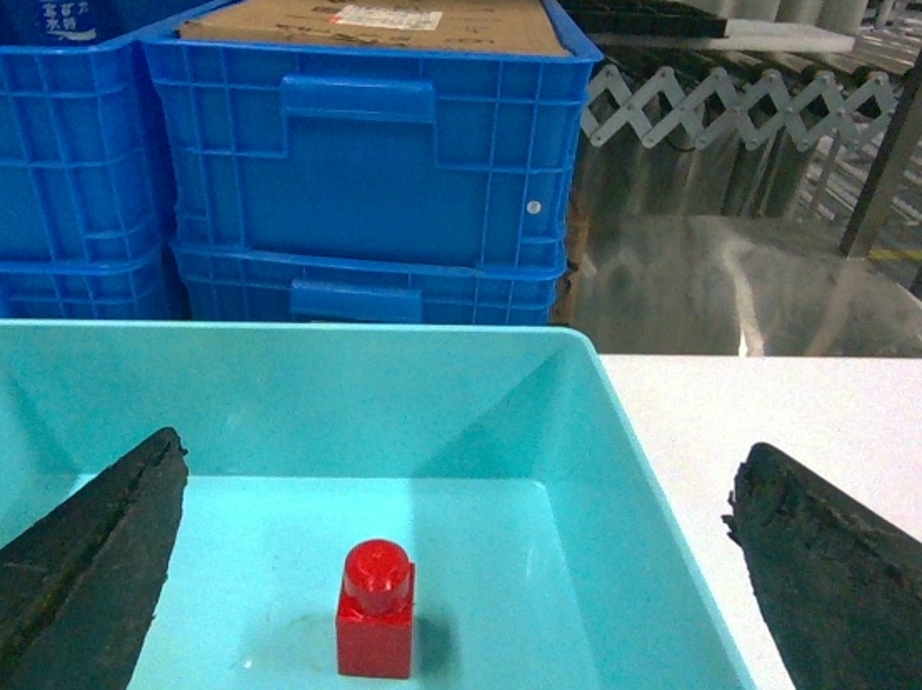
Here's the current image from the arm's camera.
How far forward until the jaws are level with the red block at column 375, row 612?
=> 3.5 in
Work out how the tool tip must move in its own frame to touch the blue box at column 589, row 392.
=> 3.1 in right; 4.9 in down; 7.1 in forward
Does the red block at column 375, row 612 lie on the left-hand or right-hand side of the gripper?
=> Left
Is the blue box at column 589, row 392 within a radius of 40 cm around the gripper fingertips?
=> Yes
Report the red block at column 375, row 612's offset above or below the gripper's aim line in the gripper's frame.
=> 6.5 in down
